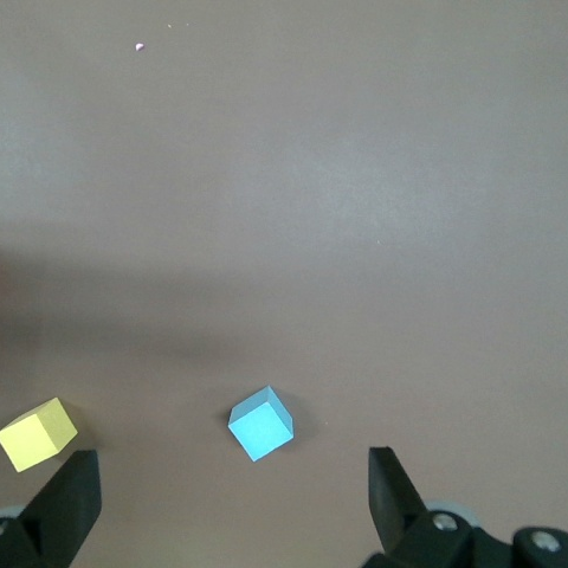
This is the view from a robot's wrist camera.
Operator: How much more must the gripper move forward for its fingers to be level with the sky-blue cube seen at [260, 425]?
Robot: About 39.6 centimeters
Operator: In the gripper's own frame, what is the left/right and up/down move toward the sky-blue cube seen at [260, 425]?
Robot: 0.9 centimeters right and 16.3 centimeters down
